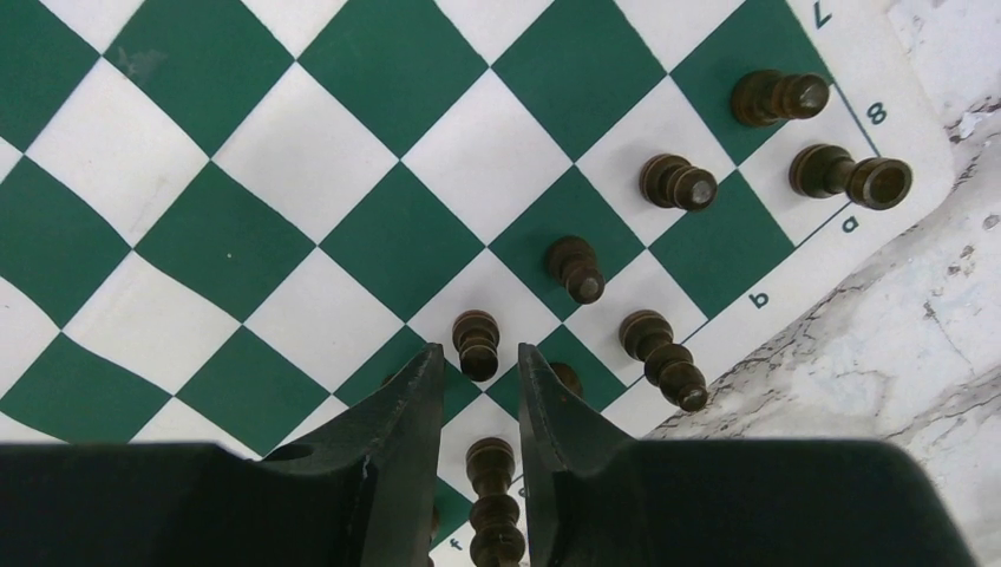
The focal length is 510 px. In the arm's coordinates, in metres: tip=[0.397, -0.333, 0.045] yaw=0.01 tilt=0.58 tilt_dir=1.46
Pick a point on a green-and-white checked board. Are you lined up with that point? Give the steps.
Green-and-white checked board: pixel (300, 170)
Spot straight below the gripper: (480, 352)
Offset right in the image ≈ -0.050 m
Offset up in the image ≈ 0.051 m
Image right, in the arm's axes = (cos(yaw), sin(yaw)) = (cos(0.01), sin(0.01)) = (1.000, 0.010)
Image up, in the arm's axes = (-sin(yaw), cos(yaw)) = (-0.010, 1.000)
Move = offset right × image right + offset up × image up = -0.050 × (1.000, 0.010) + 0.051 × (-0.010, 1.000) = (-0.051, 0.050) m
Target = tip + move = (0.397, -0.333) + (-0.051, 0.050) = (0.346, -0.283) m
Distance to move = √((-0.051)² + 0.050²) = 0.071 m
Lined up (within 0.02 m)? 0.071 ≥ 0.02, so no
